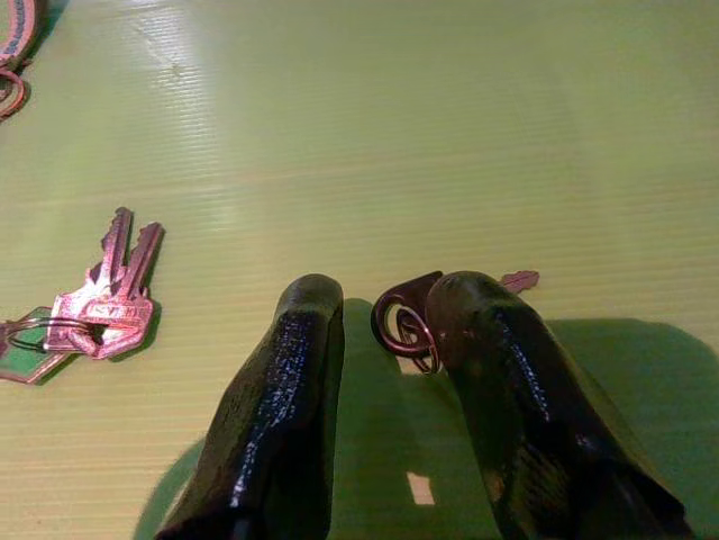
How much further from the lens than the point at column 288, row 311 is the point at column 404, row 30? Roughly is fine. about 0.09 meters
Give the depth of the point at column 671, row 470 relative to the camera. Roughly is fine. about 0.10 meters
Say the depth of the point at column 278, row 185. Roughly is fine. about 0.15 meters
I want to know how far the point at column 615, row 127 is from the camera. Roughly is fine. about 0.14 meters
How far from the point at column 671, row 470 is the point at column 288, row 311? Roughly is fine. about 0.09 meters
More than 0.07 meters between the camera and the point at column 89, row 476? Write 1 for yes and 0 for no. 1
